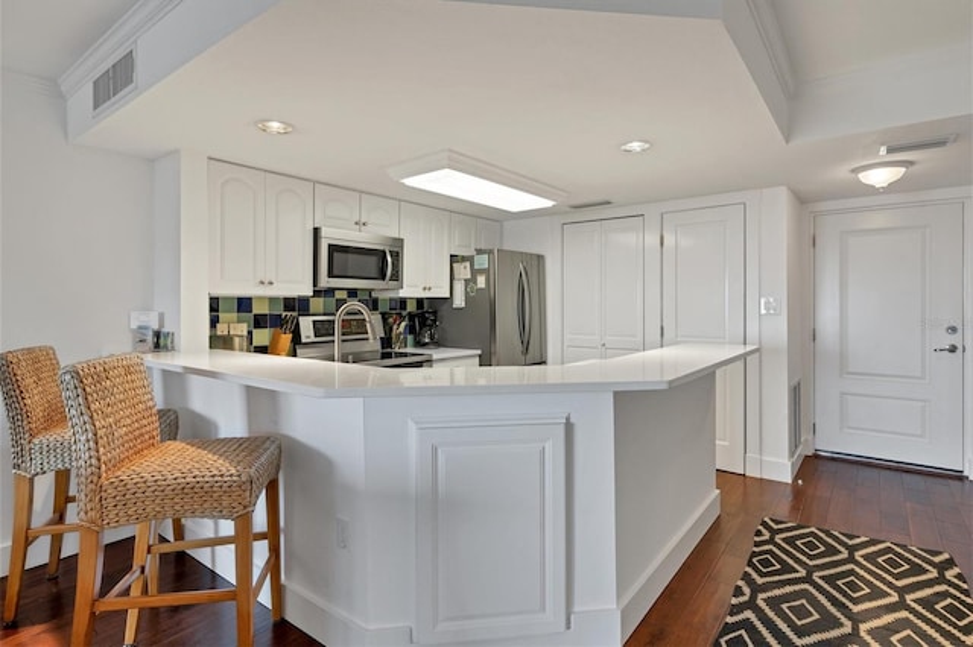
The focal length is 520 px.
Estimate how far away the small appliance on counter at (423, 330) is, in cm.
448.0
